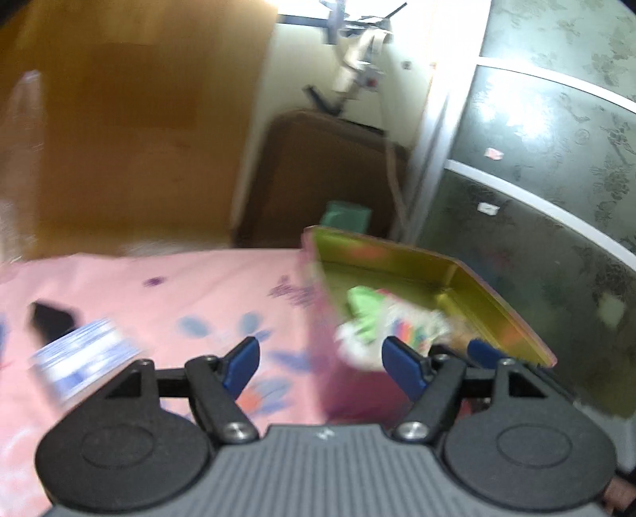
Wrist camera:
> What's the distance to the spot at column 351, row 419 from the camera position?
(1) 11 cm (2) 52 cm (3) 24 cm
3
> Can you tell how far the spot at column 481, row 335 is from the camera?
(1) 44 cm (2) 92 cm
1
> The spot at column 139, row 289 is less than 20 cm from camera, true?
(1) No (2) Yes
1
> Could you tell me how far apart the spot at column 481, row 335 and the spot at column 337, row 42 really are?
(1) 58 cm (2) 29 cm (3) 14 cm
1
